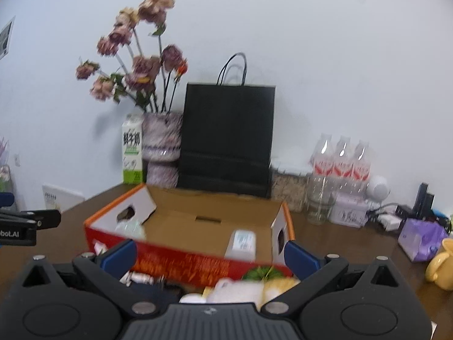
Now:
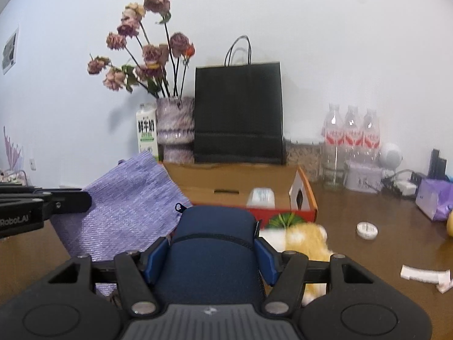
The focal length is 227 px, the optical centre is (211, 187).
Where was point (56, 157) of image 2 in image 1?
[40, 156]
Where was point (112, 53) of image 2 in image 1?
[102, 59]
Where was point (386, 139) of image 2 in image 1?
[375, 171]
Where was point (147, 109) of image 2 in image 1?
[133, 121]
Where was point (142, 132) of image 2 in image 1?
[127, 145]
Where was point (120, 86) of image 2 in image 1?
[108, 96]
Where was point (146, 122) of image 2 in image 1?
[132, 135]
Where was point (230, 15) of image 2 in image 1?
[229, 29]
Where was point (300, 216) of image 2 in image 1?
[278, 270]
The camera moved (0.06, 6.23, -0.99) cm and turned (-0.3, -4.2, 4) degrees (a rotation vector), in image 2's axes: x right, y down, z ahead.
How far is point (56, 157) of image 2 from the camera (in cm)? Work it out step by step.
In image 1: (40, 156)
Lens distortion: too large to triangulate
Estimated depth ≈ 114.6 cm
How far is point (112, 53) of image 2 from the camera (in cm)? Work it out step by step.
In image 1: (102, 59)
Lens distortion: too large to triangulate
Estimated depth ≈ 80.1 cm
